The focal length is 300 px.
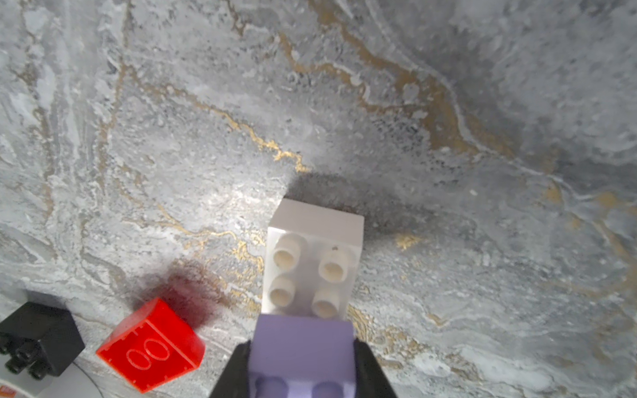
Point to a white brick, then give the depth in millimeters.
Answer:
(313, 262), 100 millimeters

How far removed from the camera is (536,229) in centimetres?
10.5

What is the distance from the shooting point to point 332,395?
82mm

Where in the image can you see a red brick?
(152, 348)

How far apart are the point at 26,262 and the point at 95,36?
0.135 meters

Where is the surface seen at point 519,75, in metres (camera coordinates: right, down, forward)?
(0.056, -0.033, 0.086)

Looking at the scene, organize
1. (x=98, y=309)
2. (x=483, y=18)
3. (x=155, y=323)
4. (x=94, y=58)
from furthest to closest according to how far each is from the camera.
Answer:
(x=98, y=309) > (x=155, y=323) > (x=94, y=58) > (x=483, y=18)

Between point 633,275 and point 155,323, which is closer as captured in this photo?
point 633,275

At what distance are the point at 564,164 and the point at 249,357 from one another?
0.356 feet

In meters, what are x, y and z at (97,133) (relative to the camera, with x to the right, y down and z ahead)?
(-0.089, -0.025, 0.115)

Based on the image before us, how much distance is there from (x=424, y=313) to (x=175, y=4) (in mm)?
141

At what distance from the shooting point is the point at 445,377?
5.61 inches

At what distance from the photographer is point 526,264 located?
11.1 cm

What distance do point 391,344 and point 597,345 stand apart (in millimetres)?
77

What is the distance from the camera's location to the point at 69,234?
0.143 metres

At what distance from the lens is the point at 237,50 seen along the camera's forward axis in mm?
94

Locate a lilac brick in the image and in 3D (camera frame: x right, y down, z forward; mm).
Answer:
(302,359), at (-5, 43, 86)

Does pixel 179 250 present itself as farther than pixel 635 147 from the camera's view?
Yes

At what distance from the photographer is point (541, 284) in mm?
113

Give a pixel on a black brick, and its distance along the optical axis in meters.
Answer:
[39,339], 0.157 meters

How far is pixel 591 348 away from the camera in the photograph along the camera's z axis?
12.2cm
